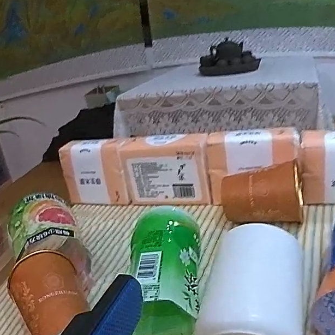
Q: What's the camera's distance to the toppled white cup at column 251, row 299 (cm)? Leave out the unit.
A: 18.9
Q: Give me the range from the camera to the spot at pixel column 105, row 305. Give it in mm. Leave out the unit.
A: 93
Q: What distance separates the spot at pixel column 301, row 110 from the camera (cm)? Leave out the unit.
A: 96.4
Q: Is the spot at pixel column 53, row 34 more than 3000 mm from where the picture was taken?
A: No.
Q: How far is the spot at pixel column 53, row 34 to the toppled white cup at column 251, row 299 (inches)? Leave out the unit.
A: 85.1
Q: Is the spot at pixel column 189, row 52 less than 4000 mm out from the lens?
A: Yes.
